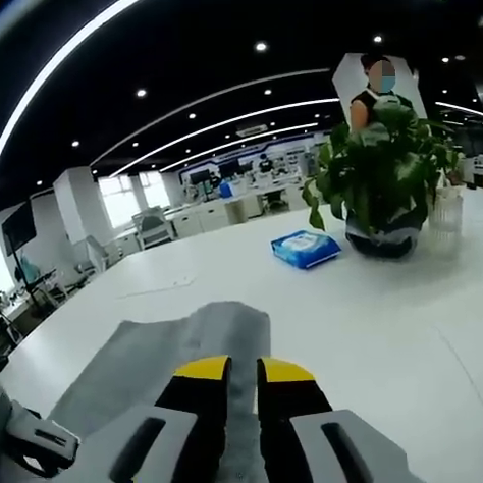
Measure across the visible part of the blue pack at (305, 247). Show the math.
Real size ≈ 14.1 cm
Edges: (278, 258), (332, 238)
Size in the image = √((332 - 278)² + (258 - 238)²) = 58 px
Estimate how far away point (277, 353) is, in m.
0.26
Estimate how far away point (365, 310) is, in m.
0.28
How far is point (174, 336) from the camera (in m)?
0.33
